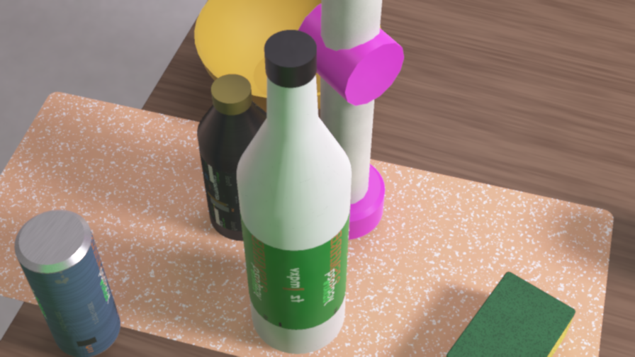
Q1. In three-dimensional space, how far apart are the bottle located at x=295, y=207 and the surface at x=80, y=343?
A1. 23.6 cm

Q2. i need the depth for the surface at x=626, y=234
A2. 82.9 cm

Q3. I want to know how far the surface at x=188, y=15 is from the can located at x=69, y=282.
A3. 162.2 cm

